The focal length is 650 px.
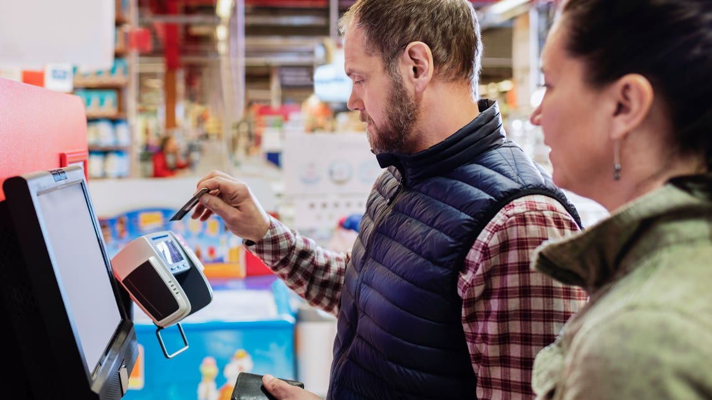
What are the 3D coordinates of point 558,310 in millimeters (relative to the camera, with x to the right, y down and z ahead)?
(372, 202, 1192)

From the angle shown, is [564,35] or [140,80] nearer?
[564,35]

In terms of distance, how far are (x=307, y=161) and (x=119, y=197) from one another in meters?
1.07

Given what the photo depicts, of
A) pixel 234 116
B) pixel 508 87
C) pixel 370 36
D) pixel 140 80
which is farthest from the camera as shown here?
pixel 140 80

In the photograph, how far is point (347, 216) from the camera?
3.76m

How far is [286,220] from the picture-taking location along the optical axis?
4.33 m

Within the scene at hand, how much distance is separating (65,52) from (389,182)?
1.48 m

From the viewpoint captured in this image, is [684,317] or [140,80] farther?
[140,80]

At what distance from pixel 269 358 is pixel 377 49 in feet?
6.07

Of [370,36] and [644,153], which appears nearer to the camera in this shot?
[644,153]

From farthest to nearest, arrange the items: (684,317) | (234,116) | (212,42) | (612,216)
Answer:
(212,42) → (234,116) → (612,216) → (684,317)

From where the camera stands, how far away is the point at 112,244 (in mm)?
3459

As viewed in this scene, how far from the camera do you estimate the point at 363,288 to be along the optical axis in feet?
4.92

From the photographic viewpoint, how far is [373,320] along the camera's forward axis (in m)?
1.42

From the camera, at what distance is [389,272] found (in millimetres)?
1420

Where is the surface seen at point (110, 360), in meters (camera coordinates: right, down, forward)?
(-0.43, 0.28, 1.12)

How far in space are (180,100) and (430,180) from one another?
27432 millimetres

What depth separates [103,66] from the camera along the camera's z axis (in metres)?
2.92

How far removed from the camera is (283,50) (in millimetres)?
22004

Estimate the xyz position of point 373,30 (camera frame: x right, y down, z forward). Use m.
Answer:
(0.04, -0.40, 1.52)

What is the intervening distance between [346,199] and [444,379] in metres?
2.61

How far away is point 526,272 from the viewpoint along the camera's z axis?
3.91 feet

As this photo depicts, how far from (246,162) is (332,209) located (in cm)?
833
